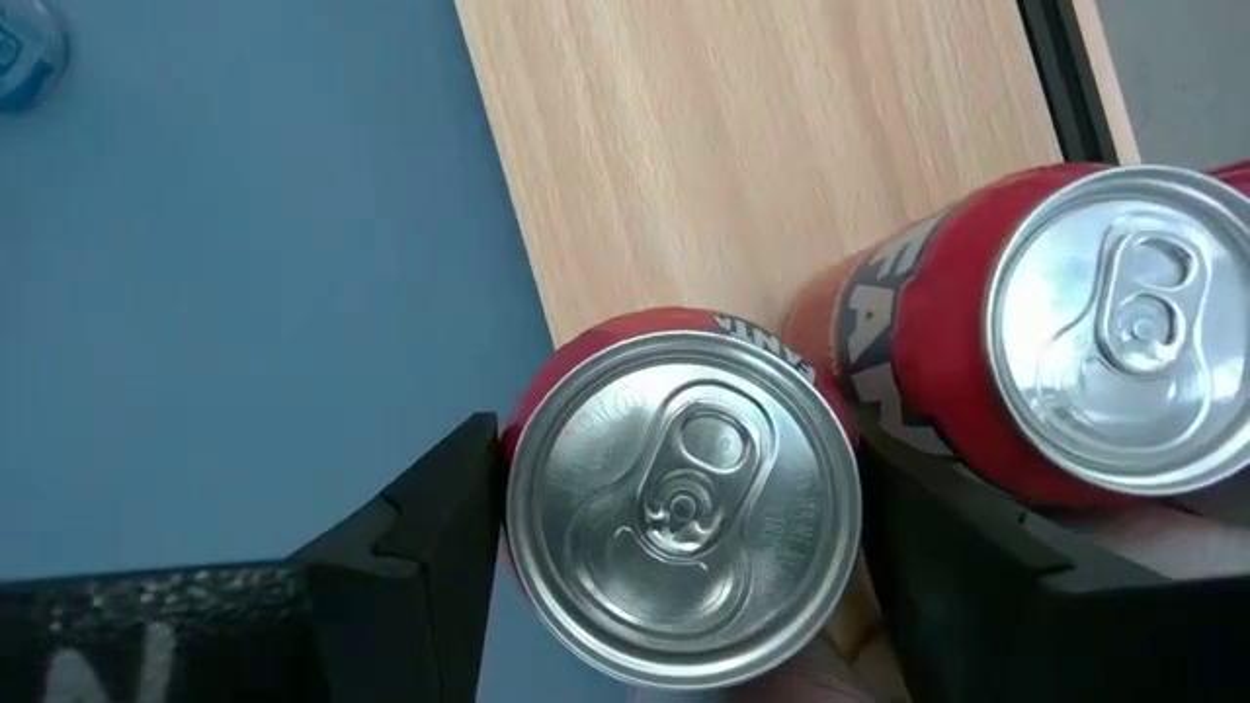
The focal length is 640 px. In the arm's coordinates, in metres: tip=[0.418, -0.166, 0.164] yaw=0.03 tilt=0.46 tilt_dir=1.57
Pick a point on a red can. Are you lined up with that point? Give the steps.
Red can: at (682, 512)
Spot straight below the gripper: (690, 463)
Error right in the picture ≈ -0.003 m
Error up in the picture ≈ -0.006 m
Picture right, in the arm's axes = (cos(yaw), sin(yaw)) = (cos(0.03), sin(0.03)) = (1.000, 0.030)
Picture up, in the arm's axes = (-sin(yaw), cos(yaw)) = (-0.030, 1.000)
Move = error right × picture right + error up × picture up = -0.003 × (1.000, 0.030) + (-0.006) × (-0.030, 1.000) = (-0.003, -0.006) m
Target = tip + move = (0.418, -0.166) + (-0.003, -0.006) = (0.415, -0.172) m
Length of the move = √((-0.003)² + (-0.006)²) = 0.007 m
Lined up (within 0.02 m)? 0.007 < 0.02, so yes
